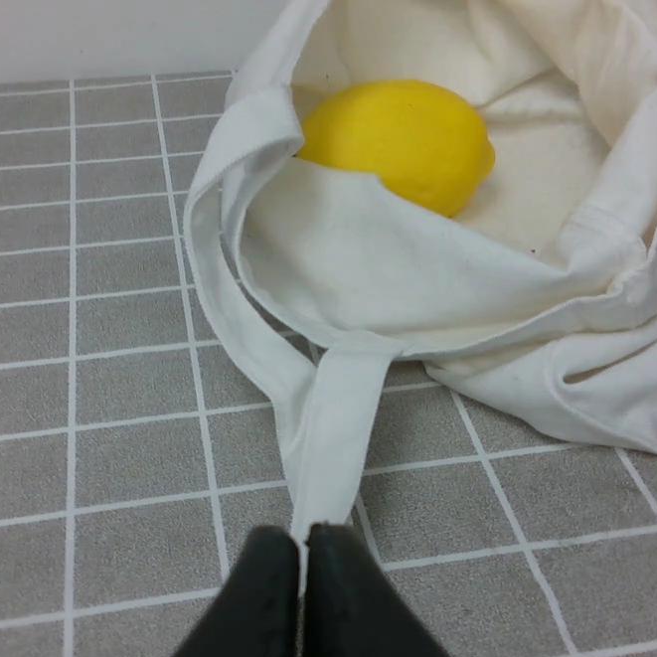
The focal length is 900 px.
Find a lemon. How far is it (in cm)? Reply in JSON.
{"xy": [396, 130], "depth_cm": 35.0}
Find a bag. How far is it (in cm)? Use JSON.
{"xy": [538, 291], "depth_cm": 29.2}
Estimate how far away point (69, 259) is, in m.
0.39
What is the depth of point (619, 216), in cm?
29.0
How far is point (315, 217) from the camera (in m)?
0.34
